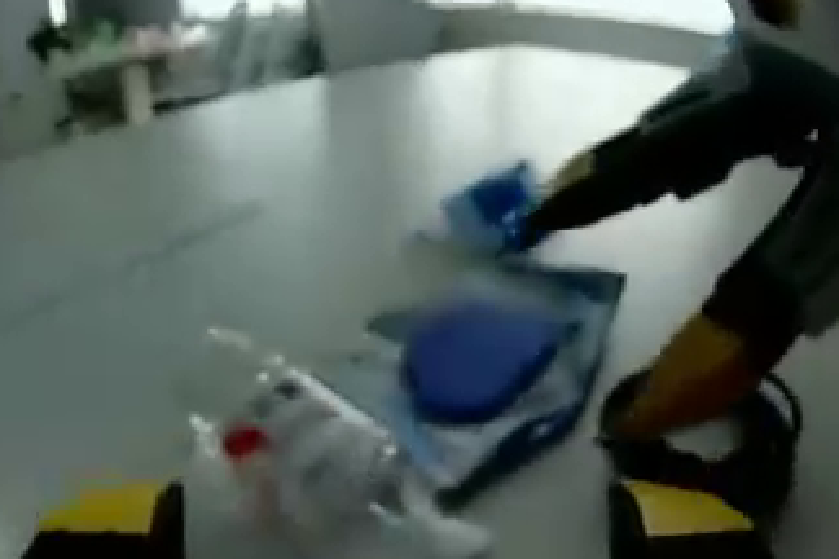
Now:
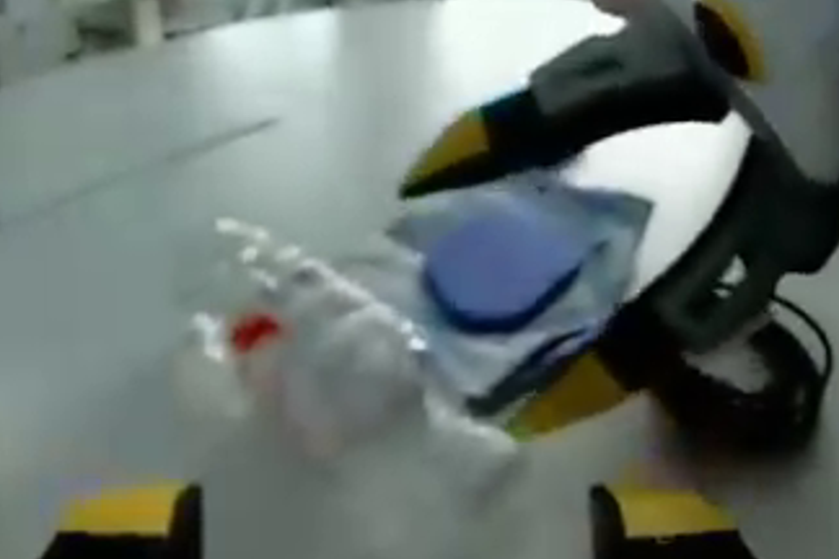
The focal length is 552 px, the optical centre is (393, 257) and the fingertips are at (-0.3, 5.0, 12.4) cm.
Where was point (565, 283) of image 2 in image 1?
[539, 366]
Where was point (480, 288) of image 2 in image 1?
[456, 377]
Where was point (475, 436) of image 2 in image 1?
[444, 534]
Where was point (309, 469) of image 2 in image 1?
out of view
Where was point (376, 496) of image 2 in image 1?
out of view
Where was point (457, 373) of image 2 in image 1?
[430, 469]
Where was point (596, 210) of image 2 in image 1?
[571, 288]
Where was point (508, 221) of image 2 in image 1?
[482, 307]
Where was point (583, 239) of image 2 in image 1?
[558, 319]
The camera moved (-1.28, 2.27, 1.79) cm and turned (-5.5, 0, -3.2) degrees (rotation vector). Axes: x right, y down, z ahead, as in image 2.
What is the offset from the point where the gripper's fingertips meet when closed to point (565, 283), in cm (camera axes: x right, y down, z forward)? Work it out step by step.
In image 1: (539, 366)
Lens distortion: too large to triangulate
Depth by eye: about 29.0 cm
Right of the camera: about 9.4 cm
Down from the camera: about 1.4 cm
Offset = (right, down, depth) - fingertips = (9.4, 1.4, 29.0) - (-0.3, 5.0, 12.4) = (9.7, -3.6, 16.6) cm
If I closed now, would that point be between the fingertips? no
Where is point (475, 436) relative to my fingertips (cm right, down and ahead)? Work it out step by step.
In image 1: (444, 534)
Lens distortion: significant, but it mostly cancels in the depth
Corrected for the turn = (444, 534) rotated by (5.5, 0, 3.2) degrees = (428, 473)
Parallax in x = 428 - 475 = -47 px
Pixels from centre = 428 - 393 = 35 px
Depth = (focal length * move right - pixels from centre * move ahead) / parallax = (552 * (-1.28) - 35 * 1.79) / (-47) = (-706.56 - 62.65) / (-47) = -769.21 / (-47) = 16.4 cm
Right of the camera: about 2.5 cm
Down from the camera: about 5.6 cm
Offset = (right, down, depth) - fingertips = (2.5, 5.6, 16.4) - (-0.3, 5.0, 12.4) = (2.8, 0.6, 4.0) cm
If I closed now, would that point be between the fingertips? no
